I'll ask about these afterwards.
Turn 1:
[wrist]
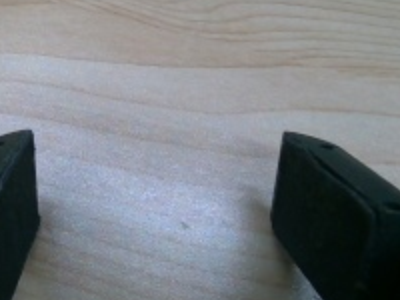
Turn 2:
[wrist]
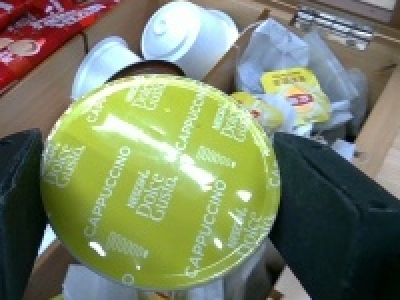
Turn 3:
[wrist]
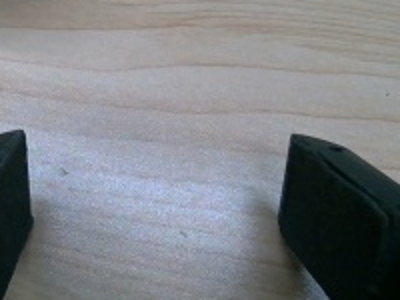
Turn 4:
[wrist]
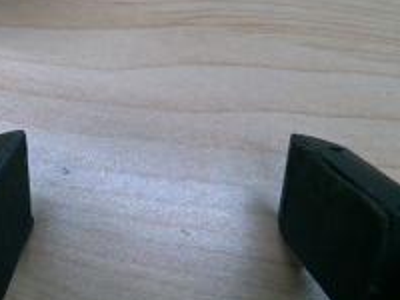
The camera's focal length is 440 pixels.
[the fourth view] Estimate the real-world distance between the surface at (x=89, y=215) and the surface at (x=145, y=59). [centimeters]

Around 5.2 cm

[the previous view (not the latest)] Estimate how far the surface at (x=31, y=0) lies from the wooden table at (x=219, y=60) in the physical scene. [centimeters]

Around 6.4 cm

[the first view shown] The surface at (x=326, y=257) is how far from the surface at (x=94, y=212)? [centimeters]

Around 5.3 cm

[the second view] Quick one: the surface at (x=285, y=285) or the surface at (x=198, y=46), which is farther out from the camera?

The surface at (x=198, y=46)

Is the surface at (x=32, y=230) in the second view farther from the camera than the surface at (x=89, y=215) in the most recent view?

No

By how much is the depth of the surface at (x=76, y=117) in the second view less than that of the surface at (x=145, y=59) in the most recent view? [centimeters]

4.3 cm

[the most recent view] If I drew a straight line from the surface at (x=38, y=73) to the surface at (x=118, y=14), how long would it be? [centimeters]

Around 3.3 cm

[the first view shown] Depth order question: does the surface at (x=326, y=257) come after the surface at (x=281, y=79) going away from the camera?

No

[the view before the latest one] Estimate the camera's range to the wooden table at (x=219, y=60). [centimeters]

Around 13.4 cm

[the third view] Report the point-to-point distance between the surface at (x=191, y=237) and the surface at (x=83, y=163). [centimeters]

Around 3.3 cm

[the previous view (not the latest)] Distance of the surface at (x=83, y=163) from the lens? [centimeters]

Around 11.0 cm

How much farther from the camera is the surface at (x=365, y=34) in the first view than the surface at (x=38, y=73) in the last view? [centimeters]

2.7 cm

